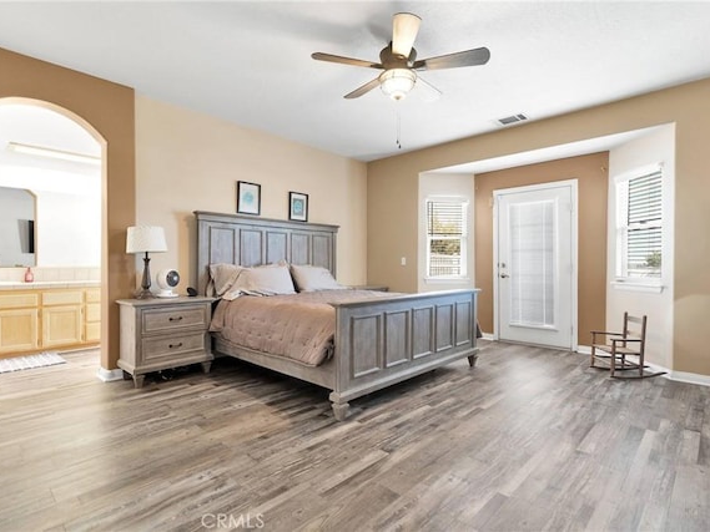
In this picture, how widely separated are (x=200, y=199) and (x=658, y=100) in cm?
478

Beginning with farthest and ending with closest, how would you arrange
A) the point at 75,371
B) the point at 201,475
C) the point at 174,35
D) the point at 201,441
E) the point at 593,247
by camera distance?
the point at 593,247 → the point at 75,371 → the point at 174,35 → the point at 201,441 → the point at 201,475

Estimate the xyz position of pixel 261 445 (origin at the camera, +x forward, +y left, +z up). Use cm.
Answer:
(229, 57, -110)

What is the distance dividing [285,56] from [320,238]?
270cm

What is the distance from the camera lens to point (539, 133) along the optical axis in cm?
443

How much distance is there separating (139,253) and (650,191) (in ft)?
17.6

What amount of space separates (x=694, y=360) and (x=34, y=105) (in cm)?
631

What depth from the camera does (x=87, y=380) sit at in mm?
3498

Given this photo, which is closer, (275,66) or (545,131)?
(275,66)

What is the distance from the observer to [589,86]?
3541 mm

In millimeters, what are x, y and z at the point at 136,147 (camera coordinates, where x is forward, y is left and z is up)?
(3728, 2182, 1186)

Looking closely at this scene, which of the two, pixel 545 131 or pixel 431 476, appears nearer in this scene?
pixel 431 476

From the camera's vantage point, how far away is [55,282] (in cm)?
489

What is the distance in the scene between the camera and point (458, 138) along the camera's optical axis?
5.11 metres

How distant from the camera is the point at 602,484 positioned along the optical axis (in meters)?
1.92

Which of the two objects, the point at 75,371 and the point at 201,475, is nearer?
the point at 201,475

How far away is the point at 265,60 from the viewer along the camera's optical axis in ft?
10.2

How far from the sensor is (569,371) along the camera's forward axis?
3882mm

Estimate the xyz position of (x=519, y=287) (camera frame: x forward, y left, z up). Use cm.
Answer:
(527, -230, -29)

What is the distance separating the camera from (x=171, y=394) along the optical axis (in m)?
3.16

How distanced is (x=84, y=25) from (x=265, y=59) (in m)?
1.26

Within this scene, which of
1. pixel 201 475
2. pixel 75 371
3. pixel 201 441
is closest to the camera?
pixel 201 475

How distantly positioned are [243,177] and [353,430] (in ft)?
10.9
